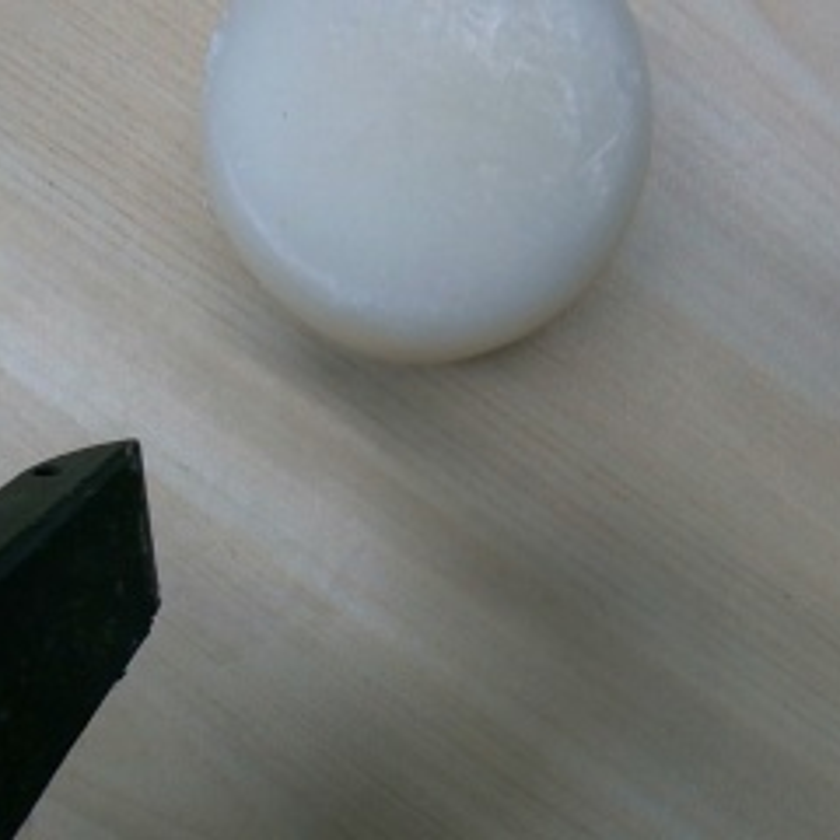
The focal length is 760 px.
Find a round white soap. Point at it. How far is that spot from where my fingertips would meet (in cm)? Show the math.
Where the fingertips would meet: pixel (513, 463), depth ~ 11.2 cm
Round white soap: pixel (425, 134), depth ~ 10.2 cm
Forward = object depth - fingertip depth = 10.2 - 11.2 = -1.0 cm
Right of the fingertips ~ -1.3 cm
Down from the fingertips ~ -4.5 cm
Straight-line distance = sqrt(forward**2 + right**2 + down**2) = sqrt((-1.0)**2 + (-1.3)**2 + (-4.5)**2) = 4.8 cm
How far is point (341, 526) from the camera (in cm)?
14.5
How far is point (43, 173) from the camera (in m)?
0.141
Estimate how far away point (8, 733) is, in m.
0.064
